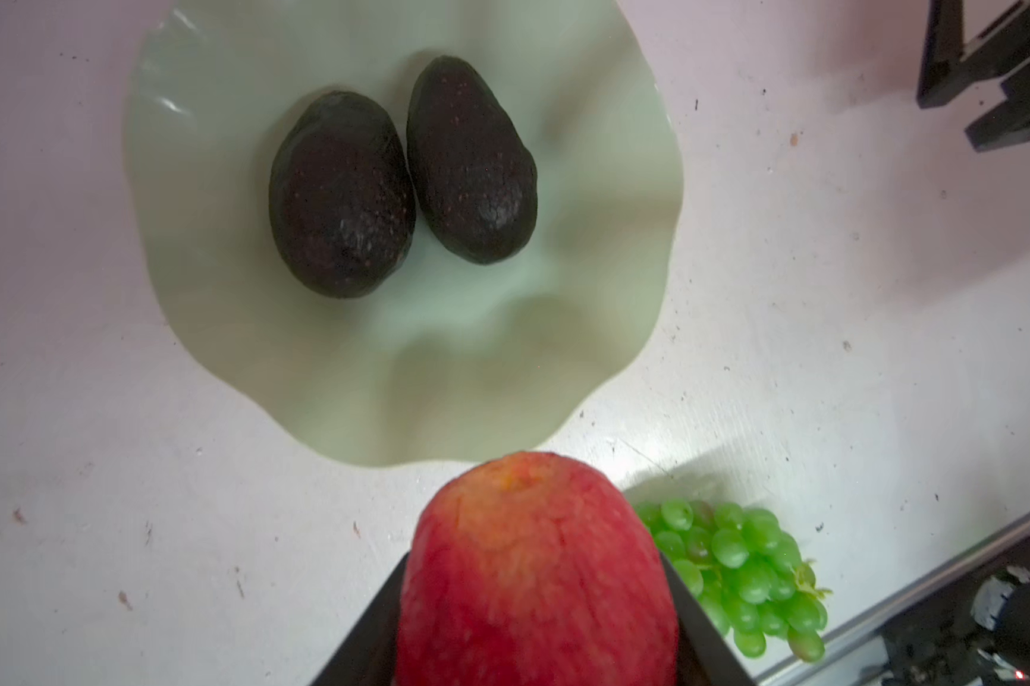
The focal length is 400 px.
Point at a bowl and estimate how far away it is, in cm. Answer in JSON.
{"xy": [451, 367], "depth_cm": 21.4}
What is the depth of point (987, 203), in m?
0.290
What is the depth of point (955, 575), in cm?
30.7
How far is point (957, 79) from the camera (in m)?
0.191
